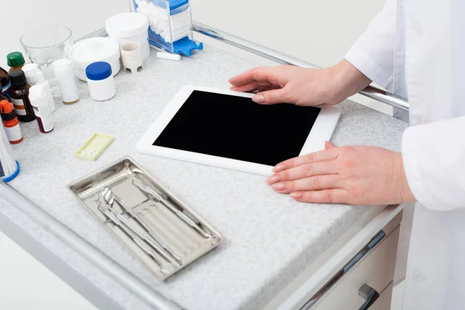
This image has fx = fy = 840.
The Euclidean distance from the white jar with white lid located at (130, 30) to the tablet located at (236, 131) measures 1 ft.
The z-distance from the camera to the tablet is 4 ft.
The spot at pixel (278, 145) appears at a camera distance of 4 ft.
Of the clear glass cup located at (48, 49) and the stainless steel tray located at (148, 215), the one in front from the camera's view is the stainless steel tray.
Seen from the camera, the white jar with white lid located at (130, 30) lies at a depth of 5 ft.
